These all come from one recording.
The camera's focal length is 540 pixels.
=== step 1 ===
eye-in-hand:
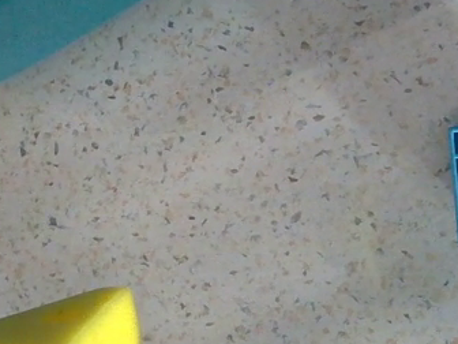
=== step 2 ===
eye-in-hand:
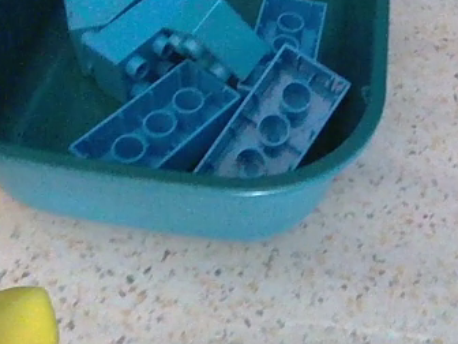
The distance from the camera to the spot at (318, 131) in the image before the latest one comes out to 6.9 inches.
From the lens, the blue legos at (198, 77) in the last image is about 9.2 inches away.
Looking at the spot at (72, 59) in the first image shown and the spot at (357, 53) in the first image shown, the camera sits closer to the spot at (357, 53) in the first image shown.
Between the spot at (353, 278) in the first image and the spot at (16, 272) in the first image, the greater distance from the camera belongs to the spot at (16, 272) in the first image.
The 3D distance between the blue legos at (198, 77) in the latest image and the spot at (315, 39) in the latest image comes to 2.4 inches.
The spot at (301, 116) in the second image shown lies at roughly 8.2 inches from the camera.
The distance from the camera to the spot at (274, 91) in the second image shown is 8.5 inches.
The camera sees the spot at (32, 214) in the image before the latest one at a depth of 8.9 inches.
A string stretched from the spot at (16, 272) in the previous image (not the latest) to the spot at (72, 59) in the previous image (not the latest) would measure 3.4 inches.
